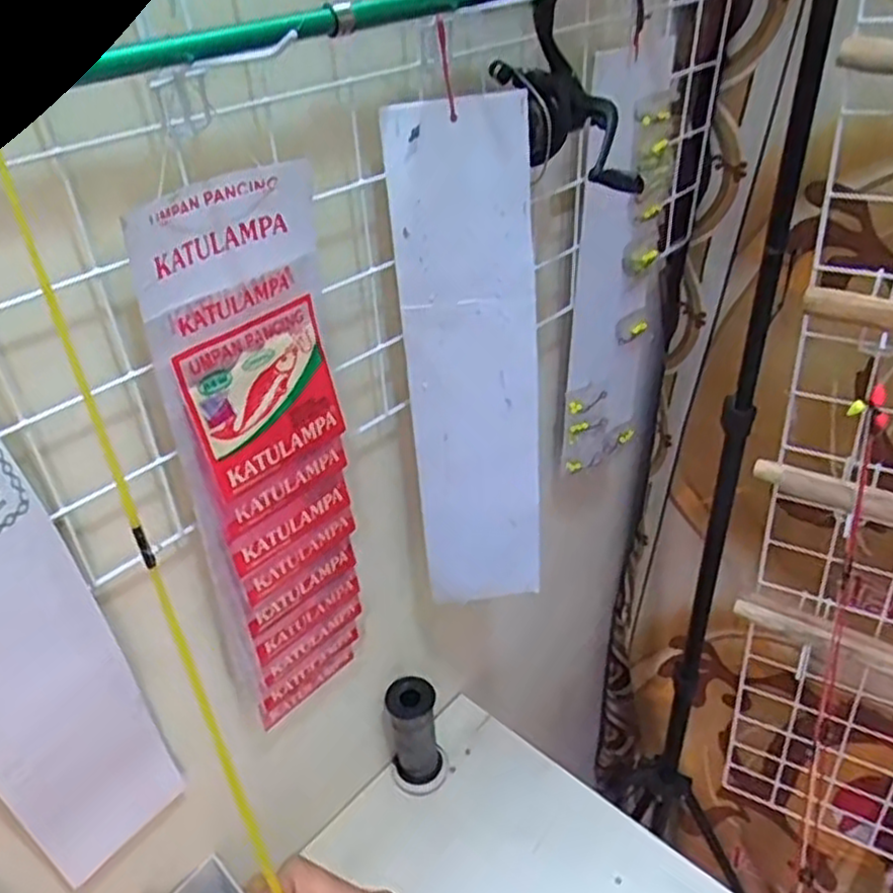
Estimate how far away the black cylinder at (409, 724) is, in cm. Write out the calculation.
Edge pixels: (407, 676), (418, 786)
True span: about 11.4 cm
Apparent span = sqrt((418 - 407)^2 + (786 - 676)^2) = 111 px
Focal length: about 770 px
Distance = focal length * true span / apparent span = 770 * 11.4 / 111 = 79.1 cm
